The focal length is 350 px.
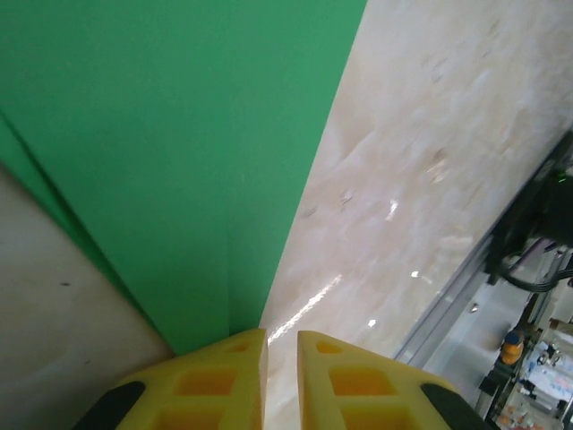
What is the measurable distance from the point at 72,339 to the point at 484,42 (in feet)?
0.539

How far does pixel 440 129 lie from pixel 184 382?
12.3cm

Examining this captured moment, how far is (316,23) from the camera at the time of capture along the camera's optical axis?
0.237 ft

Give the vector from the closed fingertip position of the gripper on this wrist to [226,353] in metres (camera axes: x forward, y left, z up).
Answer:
(-0.018, 0.012, 0.005)

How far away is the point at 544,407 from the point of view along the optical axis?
315.1cm

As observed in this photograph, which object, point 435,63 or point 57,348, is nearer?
point 57,348

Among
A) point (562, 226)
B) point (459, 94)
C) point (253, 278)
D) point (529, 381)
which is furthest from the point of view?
point (529, 381)

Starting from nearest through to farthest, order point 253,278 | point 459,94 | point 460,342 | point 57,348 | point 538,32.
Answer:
1. point 57,348
2. point 253,278
3. point 459,94
4. point 538,32
5. point 460,342

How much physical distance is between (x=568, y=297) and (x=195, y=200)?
144.9cm

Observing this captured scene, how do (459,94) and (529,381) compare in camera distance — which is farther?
(529,381)

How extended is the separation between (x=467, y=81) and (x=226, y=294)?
125 mm

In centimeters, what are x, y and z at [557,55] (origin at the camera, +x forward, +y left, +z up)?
(22.0, -17.4, 10.3)

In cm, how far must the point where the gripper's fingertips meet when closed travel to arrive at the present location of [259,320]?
1.0

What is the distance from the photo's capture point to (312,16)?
2.79 inches

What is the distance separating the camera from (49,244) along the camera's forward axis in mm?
53

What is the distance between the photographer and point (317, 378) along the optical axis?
6.6 cm

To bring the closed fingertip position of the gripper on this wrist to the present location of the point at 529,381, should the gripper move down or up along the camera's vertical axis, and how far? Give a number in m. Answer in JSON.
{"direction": "down", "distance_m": 1.546}

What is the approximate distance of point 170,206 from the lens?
6.3cm

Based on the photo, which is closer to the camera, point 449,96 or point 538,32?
point 449,96

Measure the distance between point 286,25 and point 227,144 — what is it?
2.6cm

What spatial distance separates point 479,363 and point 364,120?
0.575 meters

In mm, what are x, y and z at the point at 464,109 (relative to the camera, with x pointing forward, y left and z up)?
(145, -76, 45)

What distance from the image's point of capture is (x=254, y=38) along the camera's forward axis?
0.208ft

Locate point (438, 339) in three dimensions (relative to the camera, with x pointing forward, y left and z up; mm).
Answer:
(265, -119, -92)

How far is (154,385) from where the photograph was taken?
0.063m

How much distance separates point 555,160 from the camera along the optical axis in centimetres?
31.3

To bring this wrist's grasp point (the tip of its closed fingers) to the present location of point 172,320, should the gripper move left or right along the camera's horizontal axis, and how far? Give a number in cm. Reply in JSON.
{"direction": "left", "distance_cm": 2.3}
